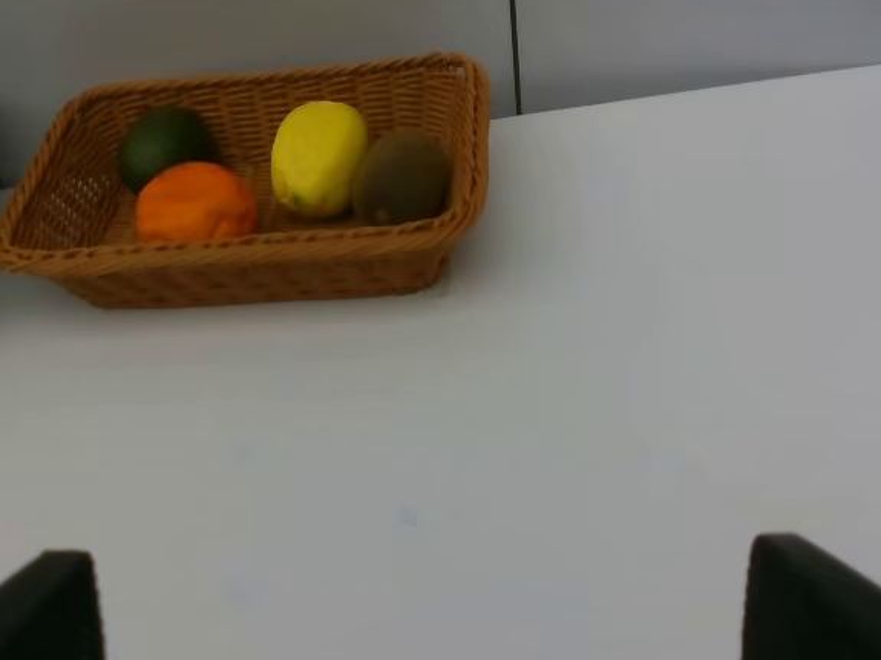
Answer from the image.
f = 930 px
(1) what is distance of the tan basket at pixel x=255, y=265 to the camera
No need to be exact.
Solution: From where the picture was taken, the tan basket at pixel x=255, y=265 is about 50 cm away.
